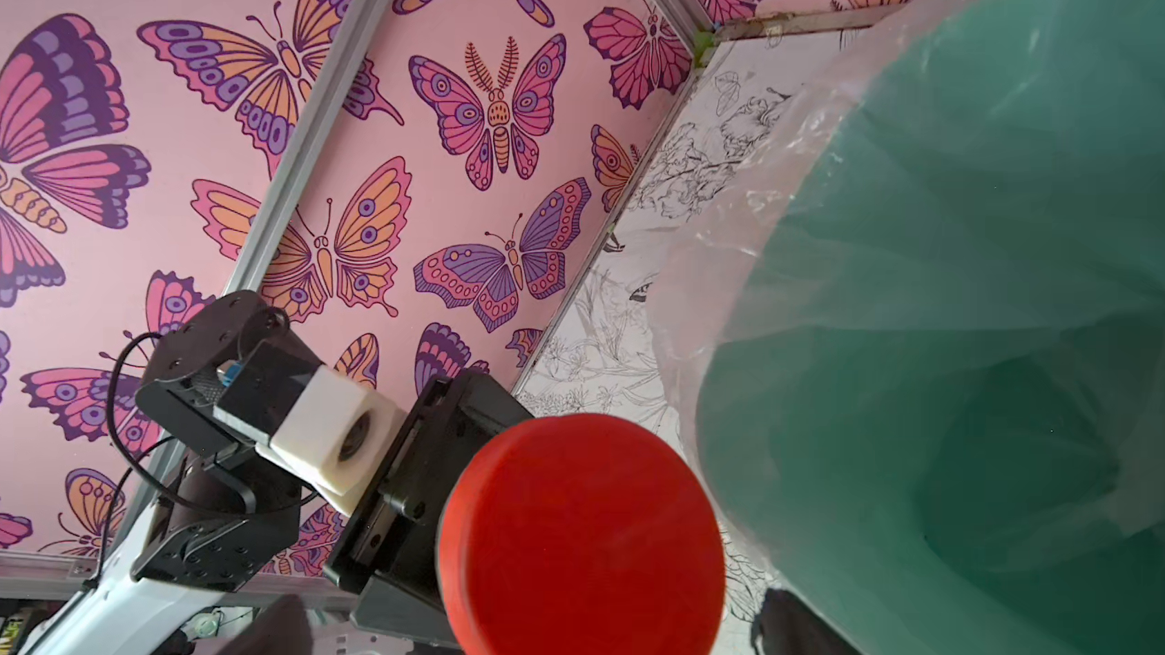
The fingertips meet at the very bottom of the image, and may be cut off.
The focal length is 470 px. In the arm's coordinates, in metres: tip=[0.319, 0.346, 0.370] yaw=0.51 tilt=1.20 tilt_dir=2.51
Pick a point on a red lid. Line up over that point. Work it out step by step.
Red lid: at (577, 544)
Where the gripper would land: (543, 622)
Error right in the picture ≈ 0.006 m
Error up in the picture ≈ 0.014 m
Picture right, in the arm's axes = (cos(yaw), sin(yaw)) = (cos(0.51), sin(0.51)) = (0.873, 0.488)
Picture up, in the arm's axes = (-sin(yaw), cos(yaw)) = (-0.488, 0.873)
Move = error right * picture right + error up * picture up = 0.006 * (0.873, 0.488) + 0.014 * (-0.488, 0.873) = (-0.002, 0.015) m
Target = tip + move = (0.319, 0.346) + (-0.002, 0.015) = (0.317, 0.361) m
Length of the move = sqrt((-0.002)^2 + 0.015^2) = 0.015 m
Already lined up (within 0.02 m)? 0.015 < 0.02, so yes
